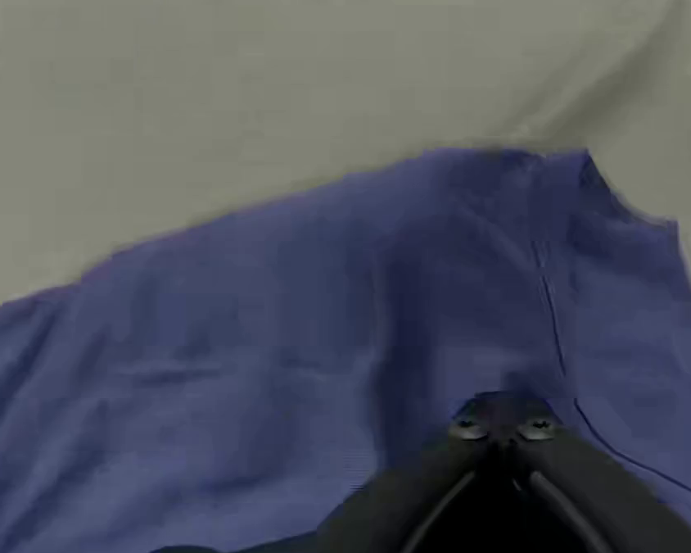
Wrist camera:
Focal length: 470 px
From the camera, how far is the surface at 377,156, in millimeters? Approximately 207 millimeters.
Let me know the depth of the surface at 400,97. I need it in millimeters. The surface at 400,97 sits about 227 millimeters away.
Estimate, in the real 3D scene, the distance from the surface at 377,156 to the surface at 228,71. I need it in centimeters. Straight line: 11.7 centimeters.
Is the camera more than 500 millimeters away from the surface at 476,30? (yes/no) No.
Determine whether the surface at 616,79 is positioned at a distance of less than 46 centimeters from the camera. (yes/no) Yes.
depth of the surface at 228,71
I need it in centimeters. Around 25.6 centimeters.
